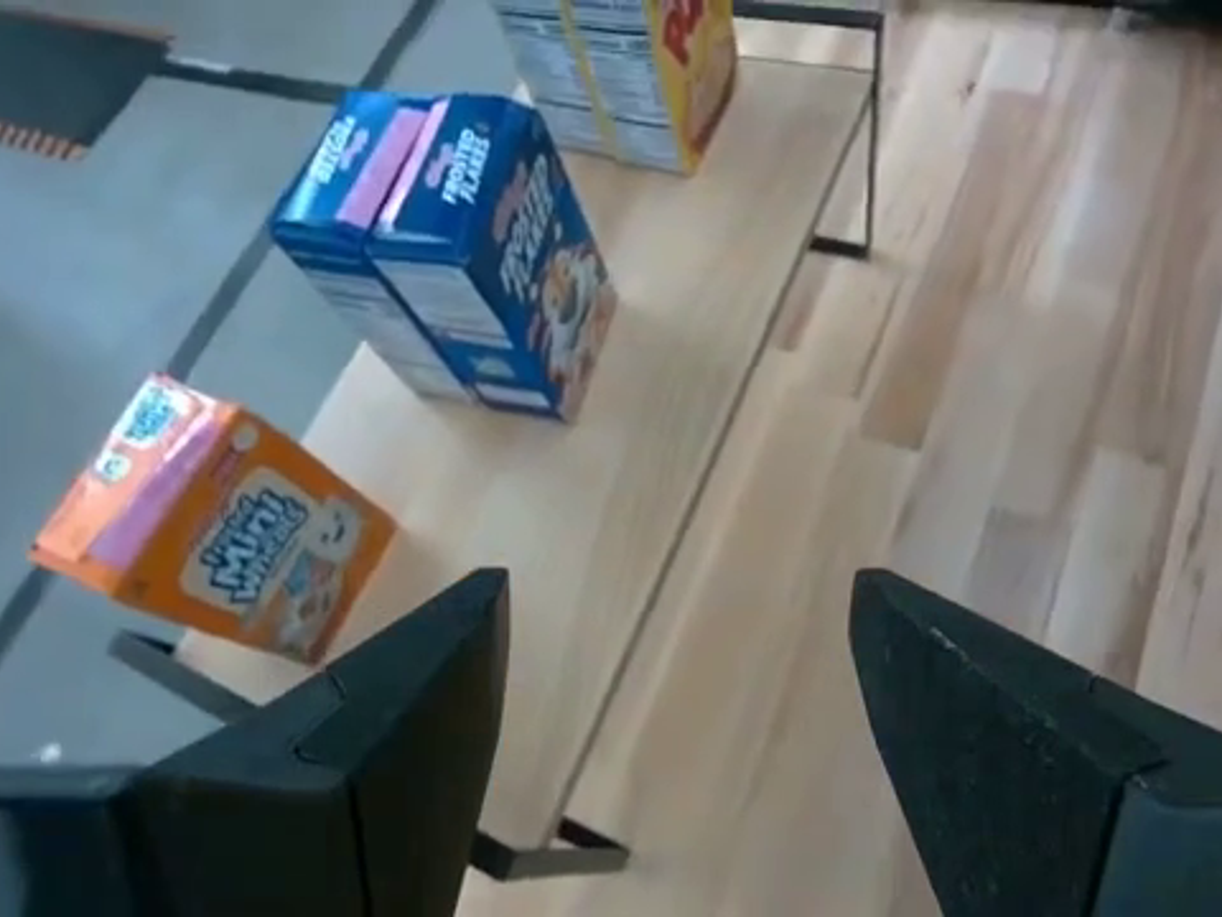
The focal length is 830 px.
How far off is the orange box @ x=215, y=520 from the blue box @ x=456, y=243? 12.2 cm
